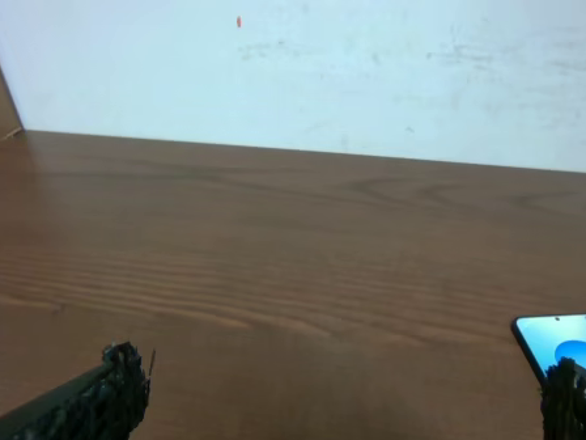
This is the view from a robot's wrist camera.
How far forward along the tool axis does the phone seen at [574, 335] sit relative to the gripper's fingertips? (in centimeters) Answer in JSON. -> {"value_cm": 18.3}
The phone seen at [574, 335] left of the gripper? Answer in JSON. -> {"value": false}
